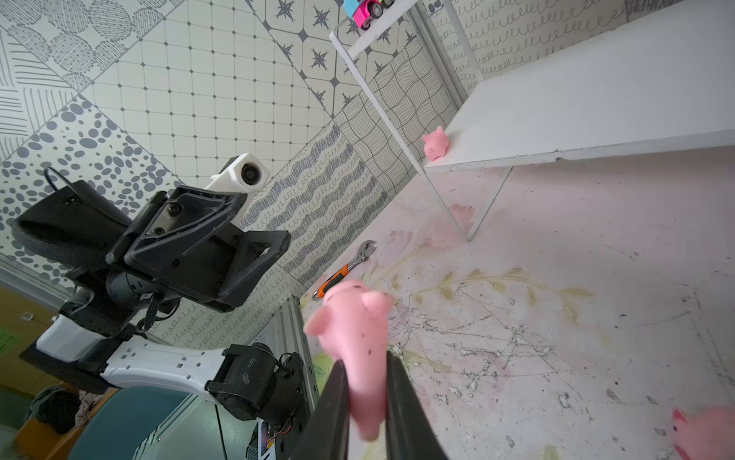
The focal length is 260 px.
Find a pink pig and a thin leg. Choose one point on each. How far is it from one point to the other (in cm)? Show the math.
Pink pig: at (348, 323), depth: about 8.8 cm
Thin leg: at (333, 35), depth: about 29.3 cm
Gap in the image plane: about 23.5 cm
Depth gap = 29.3 - 8.8 = 20.5 cm
Total distance = sqrt(gap in the image plane^2 + depth gap^2) = sqrt(23.5^2 + 20.5^2) = 31.2 cm
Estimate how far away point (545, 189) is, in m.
0.418
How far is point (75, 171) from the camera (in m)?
0.504
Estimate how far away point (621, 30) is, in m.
0.281
